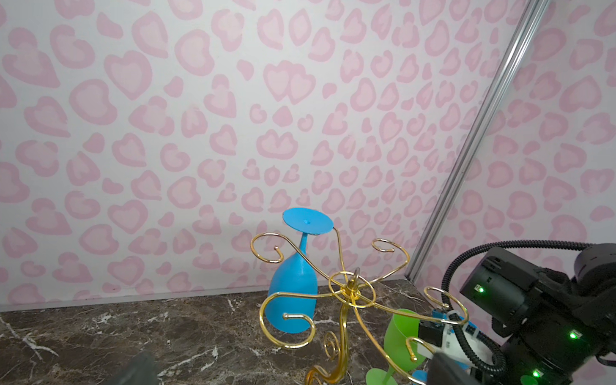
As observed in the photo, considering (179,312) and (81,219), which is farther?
(179,312)

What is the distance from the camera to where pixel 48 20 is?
420mm

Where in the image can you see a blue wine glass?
[293,286]

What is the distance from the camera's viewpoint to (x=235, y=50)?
0.554m

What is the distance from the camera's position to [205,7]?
0.508m

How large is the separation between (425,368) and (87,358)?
706mm

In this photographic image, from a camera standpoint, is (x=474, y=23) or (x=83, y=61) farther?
(x=474, y=23)

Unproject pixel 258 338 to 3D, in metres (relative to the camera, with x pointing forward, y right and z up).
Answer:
(0.620, -0.113, -0.308)

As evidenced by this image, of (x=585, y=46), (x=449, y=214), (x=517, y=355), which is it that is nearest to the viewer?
(x=517, y=355)

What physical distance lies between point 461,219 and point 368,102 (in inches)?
19.37

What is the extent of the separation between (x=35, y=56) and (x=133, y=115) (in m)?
0.152

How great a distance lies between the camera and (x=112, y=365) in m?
0.480

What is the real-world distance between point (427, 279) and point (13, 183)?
1.133 metres

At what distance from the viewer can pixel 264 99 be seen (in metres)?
0.612

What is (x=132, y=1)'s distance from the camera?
460mm

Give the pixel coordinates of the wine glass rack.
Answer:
[351,293]

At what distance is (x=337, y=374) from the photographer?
345mm

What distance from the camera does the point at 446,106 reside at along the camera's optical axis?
2.708 ft

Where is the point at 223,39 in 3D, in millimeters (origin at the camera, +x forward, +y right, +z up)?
(538, -161, 269)
